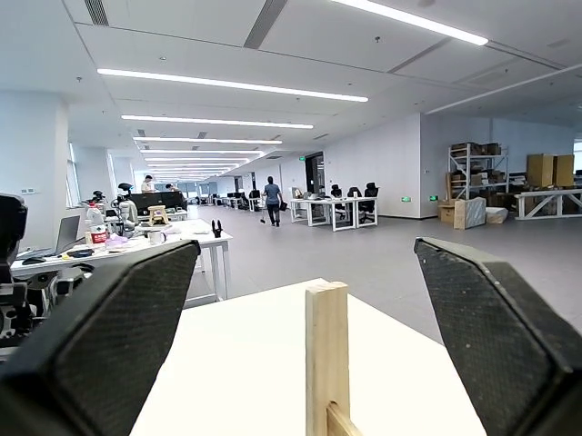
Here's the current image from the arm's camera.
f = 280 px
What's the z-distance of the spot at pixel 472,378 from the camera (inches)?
It's roughly 2.7in from the lens.
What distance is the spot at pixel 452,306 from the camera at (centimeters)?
About 7.7cm.
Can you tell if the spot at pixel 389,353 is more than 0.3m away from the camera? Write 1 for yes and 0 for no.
1
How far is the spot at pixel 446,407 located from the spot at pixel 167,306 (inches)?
~17.9in
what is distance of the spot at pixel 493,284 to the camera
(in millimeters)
I'd estimate 62mm.
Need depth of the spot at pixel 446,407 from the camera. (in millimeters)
The camera is 390mm from the spot at pixel 446,407.
